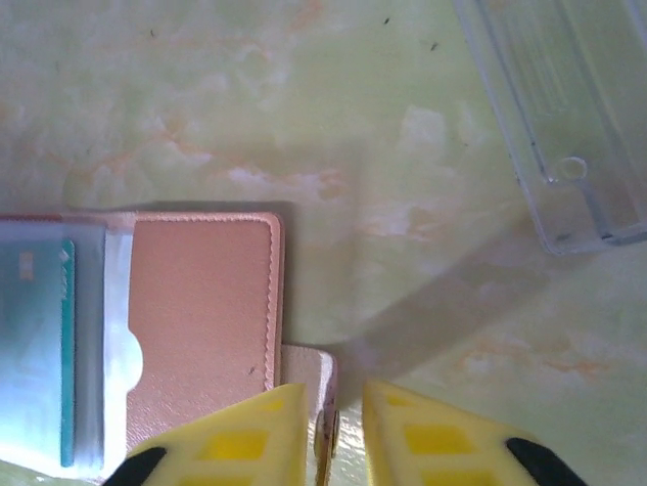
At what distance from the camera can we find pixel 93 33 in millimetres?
164

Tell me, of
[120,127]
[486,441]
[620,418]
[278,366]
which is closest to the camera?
[486,441]

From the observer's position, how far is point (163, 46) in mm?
150

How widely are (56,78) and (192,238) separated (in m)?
0.10

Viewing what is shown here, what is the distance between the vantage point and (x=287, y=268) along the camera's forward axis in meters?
0.13

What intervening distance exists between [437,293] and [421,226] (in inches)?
0.76

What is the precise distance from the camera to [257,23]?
0.14m

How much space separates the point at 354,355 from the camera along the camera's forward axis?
0.12 meters

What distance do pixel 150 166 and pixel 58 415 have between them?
10.2 cm

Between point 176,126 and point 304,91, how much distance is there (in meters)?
0.05

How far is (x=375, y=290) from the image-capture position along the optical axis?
0.385 feet

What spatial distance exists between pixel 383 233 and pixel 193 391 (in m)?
0.08

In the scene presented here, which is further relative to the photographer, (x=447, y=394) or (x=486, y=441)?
(x=447, y=394)

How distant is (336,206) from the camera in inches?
4.82

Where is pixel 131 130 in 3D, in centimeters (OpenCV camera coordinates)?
(-7.5, -4.4, 15.4)

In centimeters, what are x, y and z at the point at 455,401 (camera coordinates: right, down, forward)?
(3.6, 4.4, 10.8)

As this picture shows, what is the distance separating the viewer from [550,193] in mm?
101

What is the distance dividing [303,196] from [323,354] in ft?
0.16

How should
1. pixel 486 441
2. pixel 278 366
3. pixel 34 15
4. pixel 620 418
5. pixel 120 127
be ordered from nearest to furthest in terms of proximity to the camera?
pixel 486 441 < pixel 620 418 < pixel 278 366 < pixel 120 127 < pixel 34 15

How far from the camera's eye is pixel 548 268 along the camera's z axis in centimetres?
10.1

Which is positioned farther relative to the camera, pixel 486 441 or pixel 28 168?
pixel 28 168

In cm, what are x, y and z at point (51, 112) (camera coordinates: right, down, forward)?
(-11.8, -5.7, 17.2)

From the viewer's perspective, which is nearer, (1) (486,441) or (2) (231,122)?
(1) (486,441)
